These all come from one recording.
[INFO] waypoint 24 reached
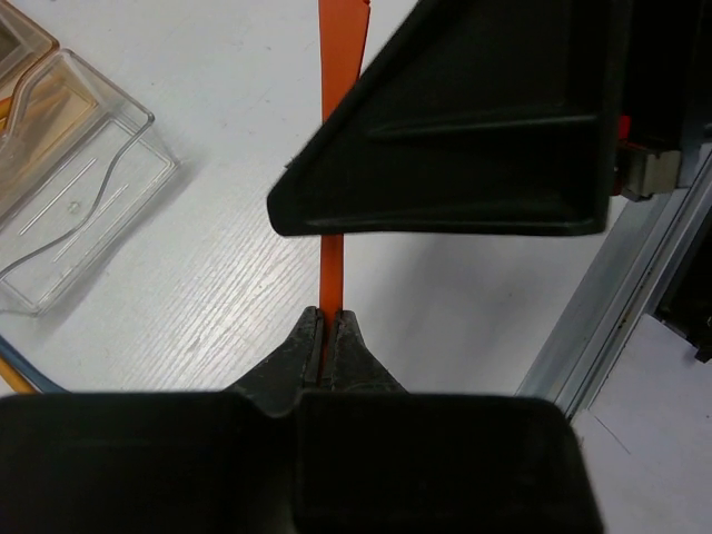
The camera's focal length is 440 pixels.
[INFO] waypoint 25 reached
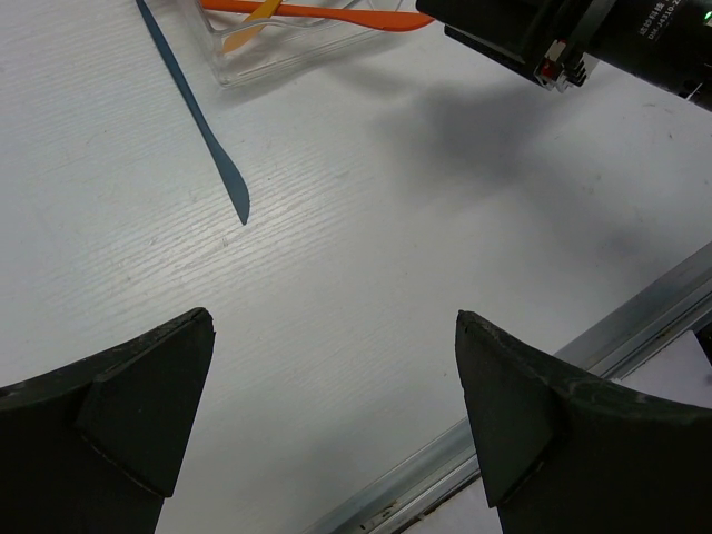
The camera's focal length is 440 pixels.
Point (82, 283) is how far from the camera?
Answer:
Maybe 11.3 inches.
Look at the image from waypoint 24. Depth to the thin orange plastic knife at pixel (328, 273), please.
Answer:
I'd estimate 5.4 inches.
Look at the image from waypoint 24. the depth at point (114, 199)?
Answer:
It's roughly 12.7 inches from the lens.
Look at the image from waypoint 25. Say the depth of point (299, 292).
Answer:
Around 12.5 inches.
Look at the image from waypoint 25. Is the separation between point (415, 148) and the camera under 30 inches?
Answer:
Yes.
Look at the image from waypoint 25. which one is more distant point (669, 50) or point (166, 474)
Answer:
That's point (669, 50).
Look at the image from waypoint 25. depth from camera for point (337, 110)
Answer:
Roughly 13.6 inches from the viewpoint.
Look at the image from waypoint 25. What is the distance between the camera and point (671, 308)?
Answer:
The depth is 15.2 inches.
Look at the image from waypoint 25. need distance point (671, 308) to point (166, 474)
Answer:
Around 17.0 inches, point to point.
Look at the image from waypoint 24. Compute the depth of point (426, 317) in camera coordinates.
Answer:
Around 12.6 inches.
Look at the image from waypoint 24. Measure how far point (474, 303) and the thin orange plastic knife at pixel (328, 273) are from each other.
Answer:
They're about 8.4 inches apart.
